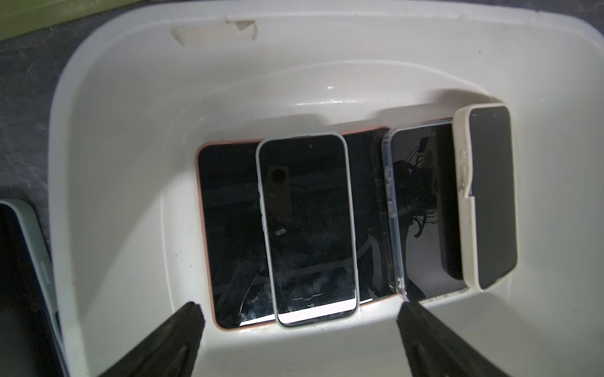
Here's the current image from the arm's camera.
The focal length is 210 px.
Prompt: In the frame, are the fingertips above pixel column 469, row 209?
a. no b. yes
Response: a

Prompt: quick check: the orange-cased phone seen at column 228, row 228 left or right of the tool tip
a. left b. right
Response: a

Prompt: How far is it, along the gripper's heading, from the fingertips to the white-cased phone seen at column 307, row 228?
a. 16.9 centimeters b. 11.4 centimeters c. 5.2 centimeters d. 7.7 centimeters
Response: d

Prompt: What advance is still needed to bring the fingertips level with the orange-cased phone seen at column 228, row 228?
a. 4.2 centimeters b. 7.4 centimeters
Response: b

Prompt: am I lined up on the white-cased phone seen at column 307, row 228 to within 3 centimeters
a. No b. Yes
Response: b

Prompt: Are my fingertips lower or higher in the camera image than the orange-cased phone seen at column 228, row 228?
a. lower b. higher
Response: a

